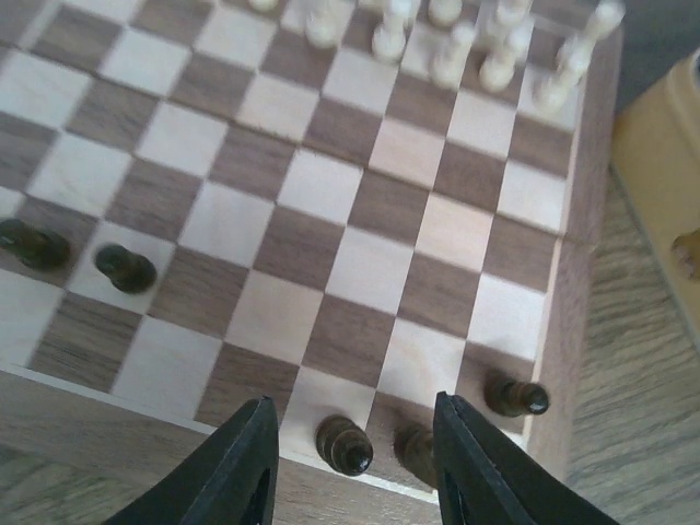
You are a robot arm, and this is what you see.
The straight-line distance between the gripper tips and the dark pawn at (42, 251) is 129mm.
